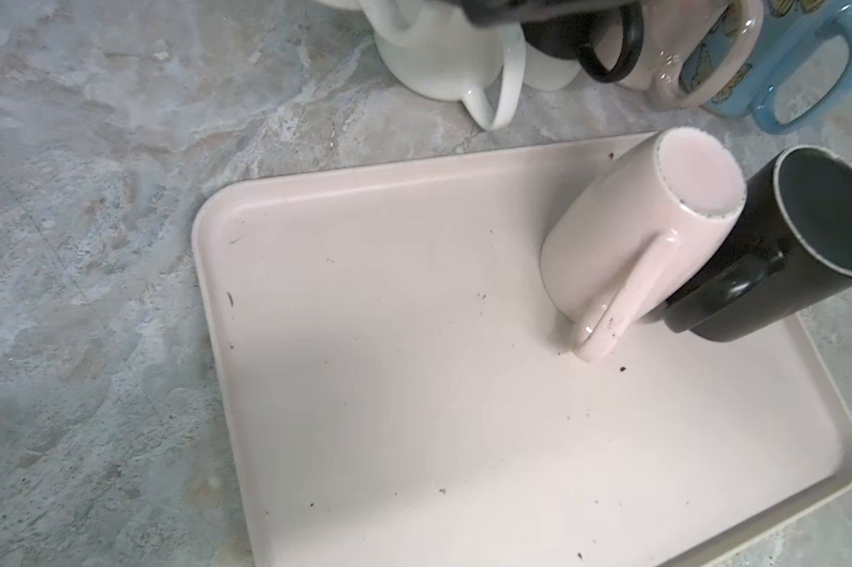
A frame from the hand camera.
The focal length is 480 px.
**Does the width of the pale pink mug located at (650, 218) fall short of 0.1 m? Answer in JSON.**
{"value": true}

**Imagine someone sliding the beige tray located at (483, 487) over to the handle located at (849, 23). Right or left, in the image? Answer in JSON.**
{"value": "right"}

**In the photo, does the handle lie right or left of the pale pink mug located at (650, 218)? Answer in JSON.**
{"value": "right"}

